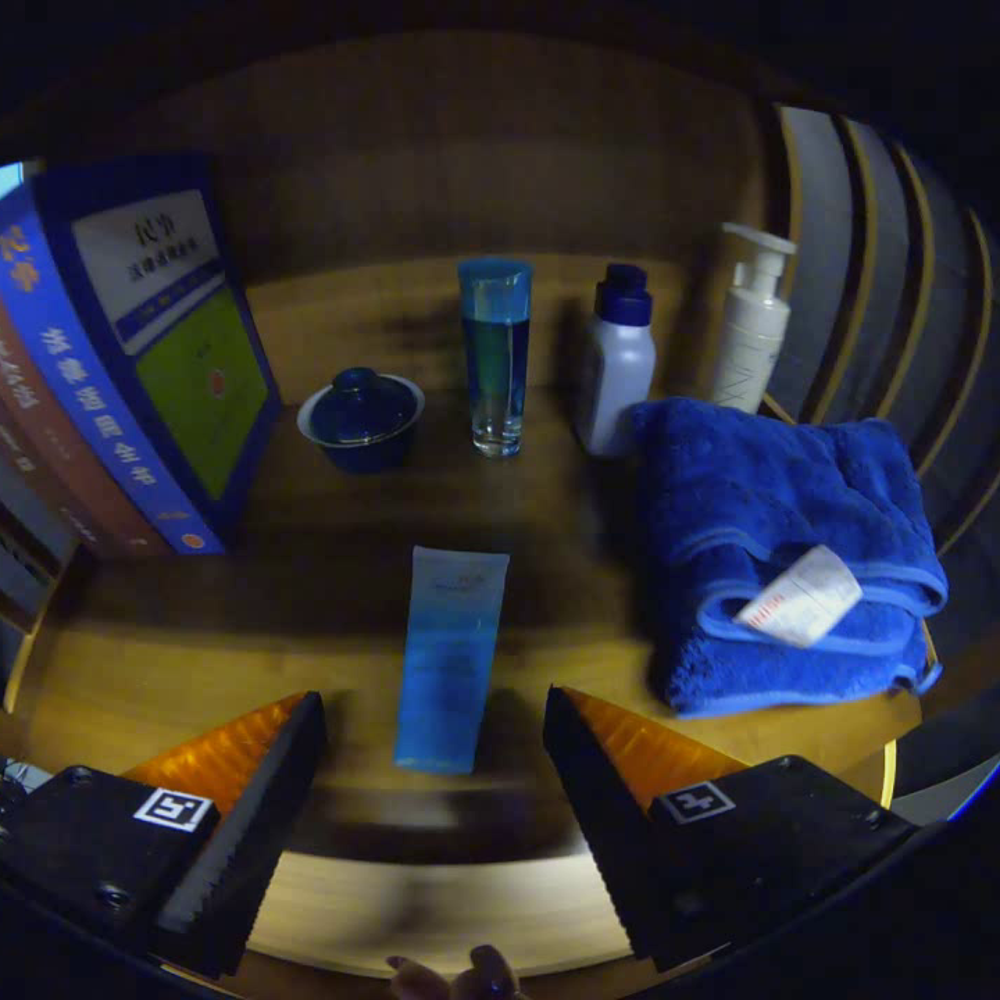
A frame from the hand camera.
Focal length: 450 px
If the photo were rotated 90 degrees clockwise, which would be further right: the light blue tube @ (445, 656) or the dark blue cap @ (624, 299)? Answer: the dark blue cap
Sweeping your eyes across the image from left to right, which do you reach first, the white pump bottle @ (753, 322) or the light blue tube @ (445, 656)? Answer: the light blue tube
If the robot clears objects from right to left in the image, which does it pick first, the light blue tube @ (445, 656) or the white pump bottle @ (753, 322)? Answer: the white pump bottle
